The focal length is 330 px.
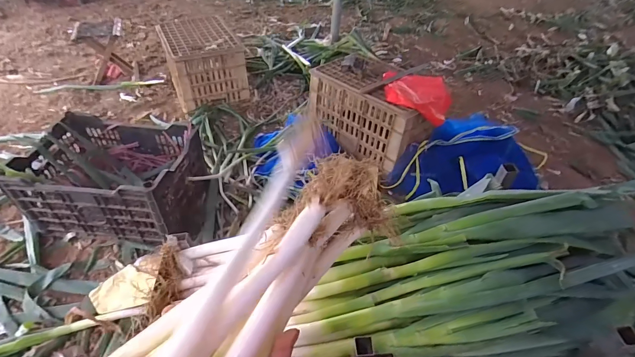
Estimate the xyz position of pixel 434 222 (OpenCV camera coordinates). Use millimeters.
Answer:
(223, 83, 622)

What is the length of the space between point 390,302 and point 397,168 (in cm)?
77.0

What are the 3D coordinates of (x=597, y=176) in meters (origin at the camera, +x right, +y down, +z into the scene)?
(1.303, -0.009, 1.522)

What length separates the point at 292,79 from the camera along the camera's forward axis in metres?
1.862

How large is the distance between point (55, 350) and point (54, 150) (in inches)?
24.49

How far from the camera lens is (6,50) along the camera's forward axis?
2.016 m

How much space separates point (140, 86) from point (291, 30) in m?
1.224

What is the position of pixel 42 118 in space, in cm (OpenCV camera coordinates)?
(-127.9, -27.7, 151.7)

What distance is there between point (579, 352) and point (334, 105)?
42.24 inches

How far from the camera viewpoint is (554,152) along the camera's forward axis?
1.694m

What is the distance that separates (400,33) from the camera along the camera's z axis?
2.575m

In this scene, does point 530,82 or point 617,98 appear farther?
point 530,82

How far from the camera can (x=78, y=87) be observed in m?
1.719

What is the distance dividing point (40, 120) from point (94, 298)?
1115 mm

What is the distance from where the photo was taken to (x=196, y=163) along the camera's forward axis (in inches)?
44.24

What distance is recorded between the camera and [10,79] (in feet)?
5.973

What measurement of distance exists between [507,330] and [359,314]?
0.227m

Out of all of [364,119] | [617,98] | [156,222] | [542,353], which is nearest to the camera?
[542,353]

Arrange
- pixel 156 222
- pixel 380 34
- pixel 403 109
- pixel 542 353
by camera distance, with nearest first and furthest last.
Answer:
pixel 542 353 → pixel 156 222 → pixel 403 109 → pixel 380 34

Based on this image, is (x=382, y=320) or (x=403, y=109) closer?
(x=382, y=320)

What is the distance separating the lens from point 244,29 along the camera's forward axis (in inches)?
96.08

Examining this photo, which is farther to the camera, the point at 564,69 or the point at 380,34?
the point at 380,34

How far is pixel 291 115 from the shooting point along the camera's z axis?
1.577 metres
